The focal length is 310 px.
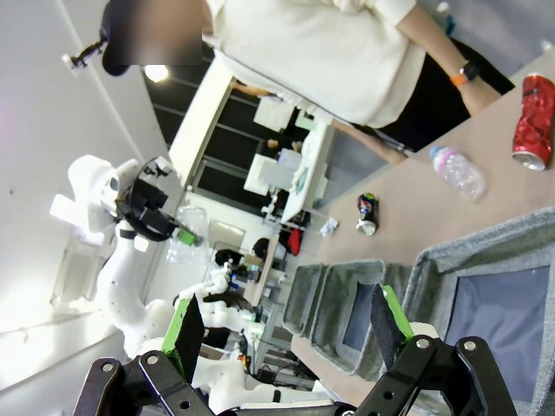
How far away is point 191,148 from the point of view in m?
6.61

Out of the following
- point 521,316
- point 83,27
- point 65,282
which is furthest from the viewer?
point 65,282

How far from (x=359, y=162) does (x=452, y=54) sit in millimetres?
3517

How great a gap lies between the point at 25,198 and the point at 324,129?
215.9 cm

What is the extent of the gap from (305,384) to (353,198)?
1966 mm

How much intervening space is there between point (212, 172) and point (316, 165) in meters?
4.99

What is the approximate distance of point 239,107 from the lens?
23.000ft

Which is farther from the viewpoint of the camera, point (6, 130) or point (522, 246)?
point (6, 130)

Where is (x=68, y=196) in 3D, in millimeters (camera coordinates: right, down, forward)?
(-1729, -155, 2282)

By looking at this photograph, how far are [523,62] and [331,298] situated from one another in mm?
1696

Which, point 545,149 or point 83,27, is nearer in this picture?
point 545,149

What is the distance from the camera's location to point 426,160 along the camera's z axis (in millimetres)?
647

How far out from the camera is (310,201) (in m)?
2.03

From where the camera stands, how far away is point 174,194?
19.689 feet

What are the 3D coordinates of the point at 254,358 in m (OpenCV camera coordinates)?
(-0.158, 1.090, 2.254)

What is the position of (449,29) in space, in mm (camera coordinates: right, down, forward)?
(1453, -1550, 2049)

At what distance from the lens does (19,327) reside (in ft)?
5.95

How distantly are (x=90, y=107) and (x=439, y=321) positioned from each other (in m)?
2.67

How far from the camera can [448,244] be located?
383mm

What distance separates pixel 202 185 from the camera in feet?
21.95

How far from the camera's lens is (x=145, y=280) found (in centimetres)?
543.7

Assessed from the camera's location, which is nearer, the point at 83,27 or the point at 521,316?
the point at 521,316

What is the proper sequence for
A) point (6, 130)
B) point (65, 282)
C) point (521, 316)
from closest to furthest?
1. point (521, 316)
2. point (6, 130)
3. point (65, 282)
